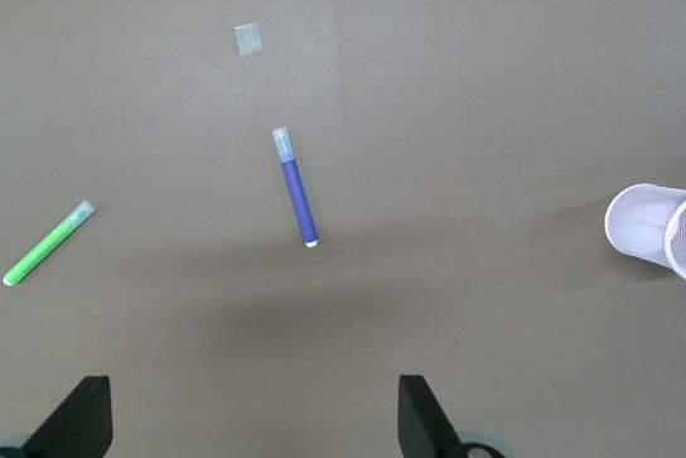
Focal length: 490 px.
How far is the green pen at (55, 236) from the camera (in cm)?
56.2
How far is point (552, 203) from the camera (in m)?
0.532
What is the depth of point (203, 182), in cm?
53.4
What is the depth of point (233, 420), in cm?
56.9
